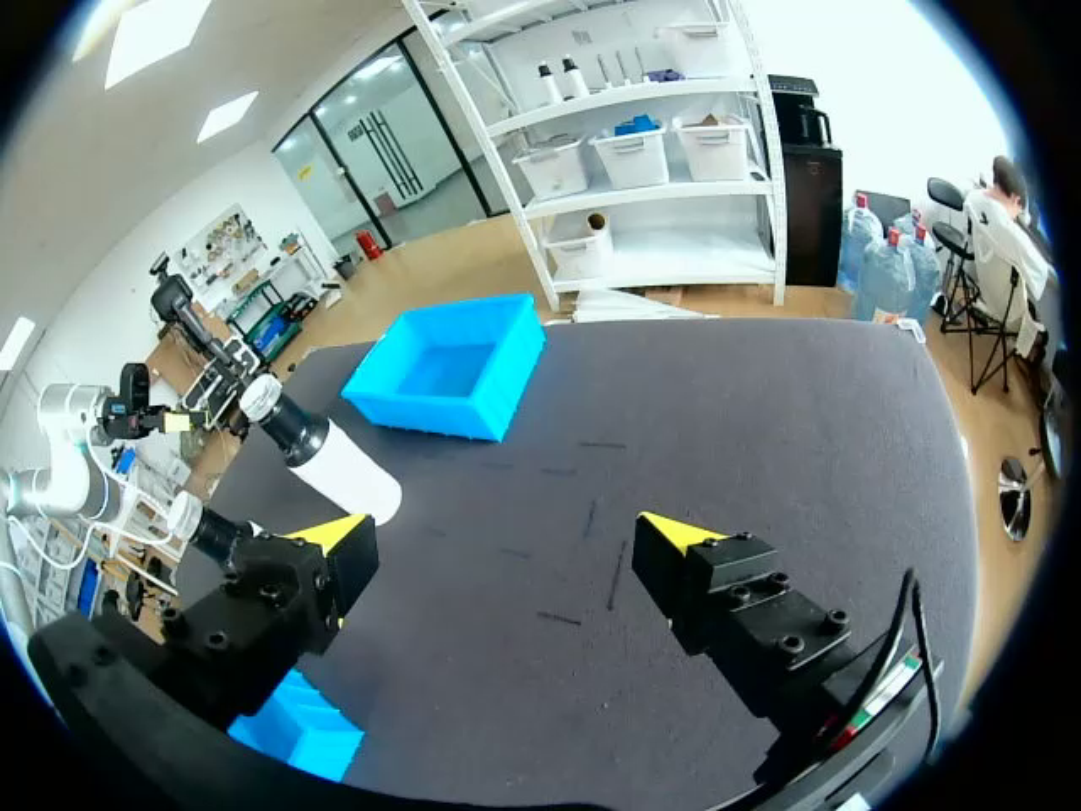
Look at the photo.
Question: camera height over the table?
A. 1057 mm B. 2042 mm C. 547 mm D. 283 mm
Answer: D.

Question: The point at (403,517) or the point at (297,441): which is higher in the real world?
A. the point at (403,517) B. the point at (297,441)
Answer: B.

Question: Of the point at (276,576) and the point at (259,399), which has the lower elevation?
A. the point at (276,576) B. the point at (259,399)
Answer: B.

